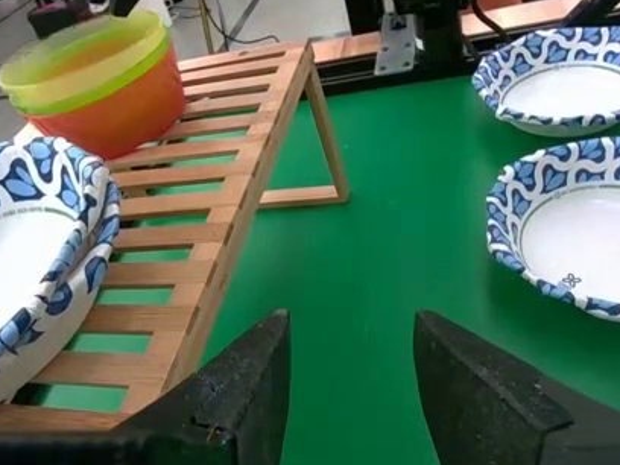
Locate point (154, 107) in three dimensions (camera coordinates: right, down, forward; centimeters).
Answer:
(-10.6, -8.5, 33.6)

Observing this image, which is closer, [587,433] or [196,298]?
[587,433]

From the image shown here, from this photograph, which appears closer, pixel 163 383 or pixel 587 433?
pixel 587 433

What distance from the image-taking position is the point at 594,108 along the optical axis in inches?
19.62

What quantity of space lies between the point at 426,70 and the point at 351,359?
40.9cm

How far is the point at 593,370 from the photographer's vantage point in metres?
0.322

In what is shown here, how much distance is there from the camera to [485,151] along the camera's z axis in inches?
19.98

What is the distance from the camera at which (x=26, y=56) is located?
1.158 feet

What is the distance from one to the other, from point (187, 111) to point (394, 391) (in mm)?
253

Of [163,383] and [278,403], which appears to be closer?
[278,403]

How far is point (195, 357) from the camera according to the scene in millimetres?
219

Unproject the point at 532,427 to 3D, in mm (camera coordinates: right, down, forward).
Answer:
(27, 24, 60)

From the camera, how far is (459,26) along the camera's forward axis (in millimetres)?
595

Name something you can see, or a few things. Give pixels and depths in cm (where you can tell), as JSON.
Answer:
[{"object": "yellow-green bowl", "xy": [84, 61]}, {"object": "red bowl", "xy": [107, 119], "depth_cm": 32.1}]

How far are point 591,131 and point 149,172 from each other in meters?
0.392

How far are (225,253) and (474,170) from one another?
1.056 feet

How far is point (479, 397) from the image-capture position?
7.3 cm

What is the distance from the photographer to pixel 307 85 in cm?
42.3
